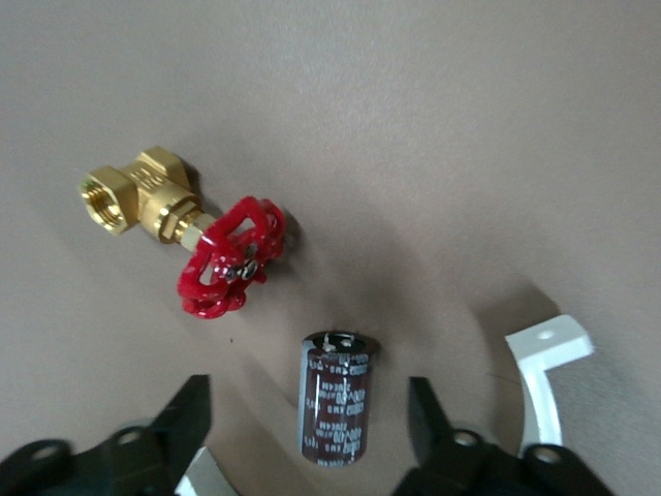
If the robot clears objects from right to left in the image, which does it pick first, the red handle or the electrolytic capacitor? the electrolytic capacitor
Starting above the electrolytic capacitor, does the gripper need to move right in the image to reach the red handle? no
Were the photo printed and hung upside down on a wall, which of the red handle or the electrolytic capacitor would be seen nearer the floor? the red handle
